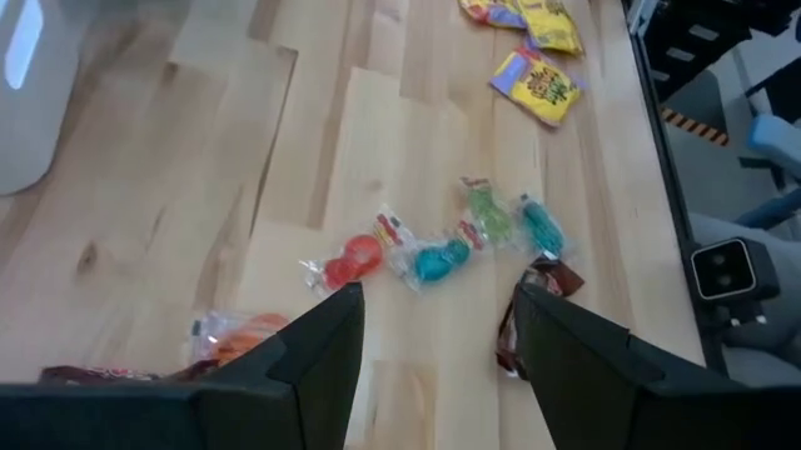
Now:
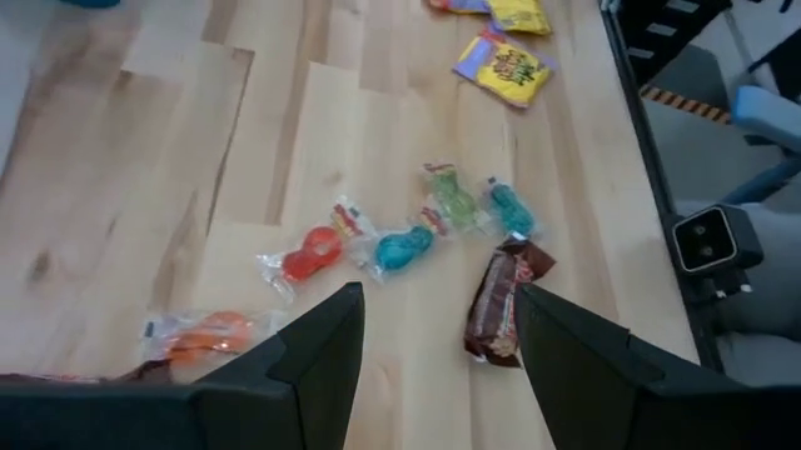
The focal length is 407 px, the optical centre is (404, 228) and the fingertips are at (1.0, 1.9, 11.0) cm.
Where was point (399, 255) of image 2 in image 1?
[437, 267]
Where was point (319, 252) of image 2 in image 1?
[360, 260]
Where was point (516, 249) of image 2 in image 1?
[547, 268]
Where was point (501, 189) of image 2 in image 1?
[533, 206]
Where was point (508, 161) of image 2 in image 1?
[540, 179]
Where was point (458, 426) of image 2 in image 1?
[487, 438]
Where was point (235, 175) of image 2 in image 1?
[279, 176]
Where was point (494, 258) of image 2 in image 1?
[526, 275]
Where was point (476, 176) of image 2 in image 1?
[509, 192]
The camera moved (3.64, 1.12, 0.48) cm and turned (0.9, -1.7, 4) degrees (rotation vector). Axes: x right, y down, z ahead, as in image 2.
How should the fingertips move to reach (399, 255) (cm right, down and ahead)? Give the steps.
Match in image 1: (437, 267)
Lens distortion: small
Without the rotation = (437, 267) rotated by (-0.9, 1.7, -4) degrees = (452, 271)
Parallax in x = 452 - 399 = 53 px
Pixels from centre = 452 - 404 = 48 px
Depth = (focal length * move right - pixels from centre * move ahead) / parallax = (407 * 3.64 - 48 * 0.48) / 53 = (1481.48 - 23.04) / 53 = 1458.44 / 53 = 27.5 cm
Right of the camera = (x - centre x) * depth / focal length = (399 - 404) * 27.5 / 407 = -0.3 cm
Down from the camera = (y - centre y) * depth / focal length = (255 - 228) * 27.5 / 407 = 1.8 cm
Offset = (right, down, depth) - fingertips = (-0.3, 1.8, 27.5) - (1.0, 1.9, 11.0) = (-1.3, -0.1, 16.5) cm
Between the fingers? no
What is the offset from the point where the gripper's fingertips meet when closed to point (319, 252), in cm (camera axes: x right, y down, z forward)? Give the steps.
Match in image 1: (360, 260)
Lens distortion: small
Without the rotation = (360, 260) rotated by (-0.9, 1.7, -4) degrees = (375, 269)
Parallax in x = 375 - 319 = 56 px
Pixels from centre = 375 - 404 = -29 px
Depth = (focal length * move right - pixels from centre * move ahead) / parallax = (407 * 3.64 - (-29) * 0.48) / 56 = (1481.48 - (-13.92)) / 56 = 1495.4 / 56 = 26.7 cm
Right of the camera = (x - centre x) * depth / focal length = (319 - 404) * 26.7 / 407 = -5.6 cm
Down from the camera = (y - centre y) * depth / focal length = (252 - 228) * 26.7 / 407 = 1.6 cm
Offset = (right, down, depth) - fingertips = (-5.6, 1.6, 26.7) - (1.0, 1.9, 11.0) = (-6.6, -0.3, 15.7) cm
Between the fingers? no
